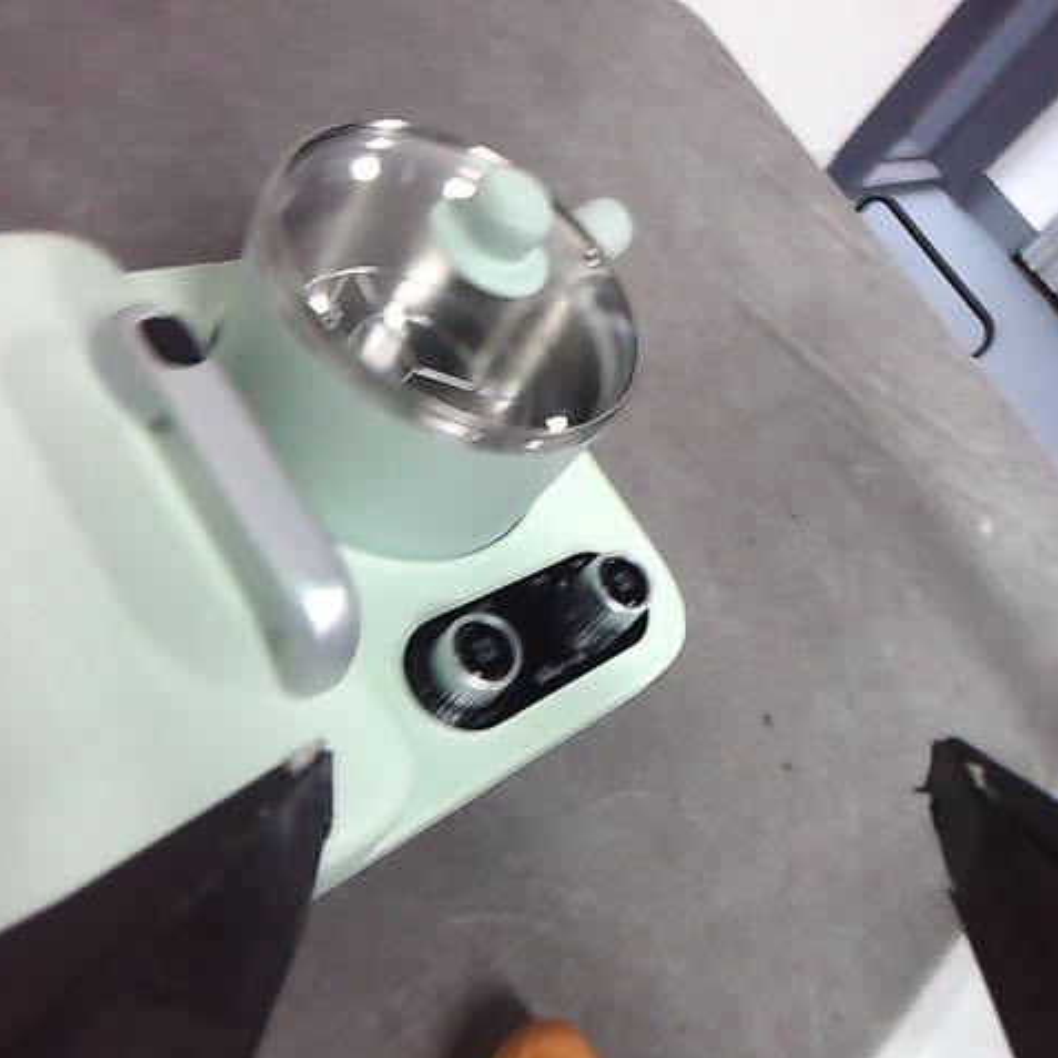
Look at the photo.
width of the knob @ 477,648 in scene (m) ... 0.039
object width the small mint-green steamer (m) ... 0.149
distance between the small mint-green steamer @ 429,260 and the knob @ 477,648 (m) ... 0.151
